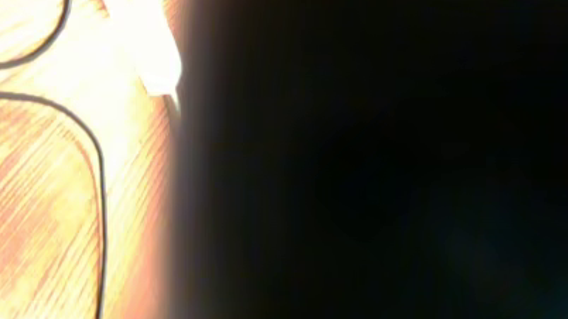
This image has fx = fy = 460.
### How far from the camera would you say point (x=58, y=3) is?
0.385 meters

### Give the depth of point (x=134, y=168) relative to the camera.
0.477 meters

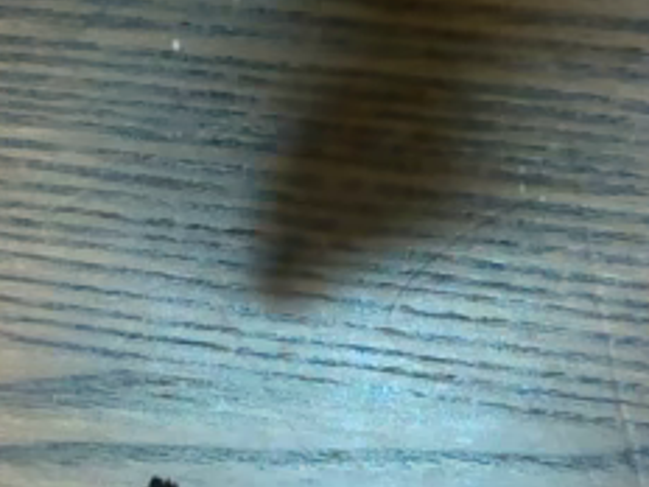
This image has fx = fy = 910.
### How far from the camera would you say point (x=205, y=328) is?
0.121 meters

### Give the depth of point (x=504, y=289) relative to the camera.
0.115 meters

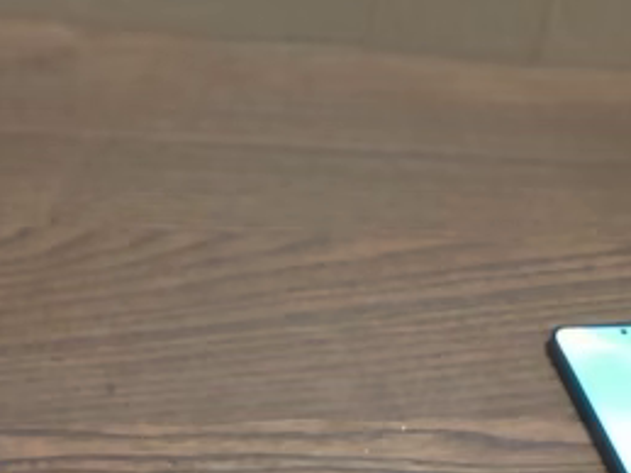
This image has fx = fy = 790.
### How far from the camera would you say point (x=500, y=125) is?
0.544 meters

### Give the depth of point (x=430, y=427) relative to the camera.
0.322 meters

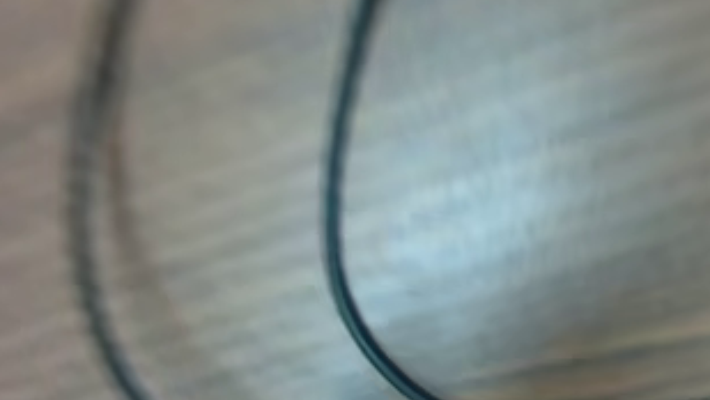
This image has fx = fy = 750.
### How far from the camera would you say point (x=14, y=141) is?
0.255 meters

### Give the depth of point (x=166, y=106) relative to the camera.
0.245 meters

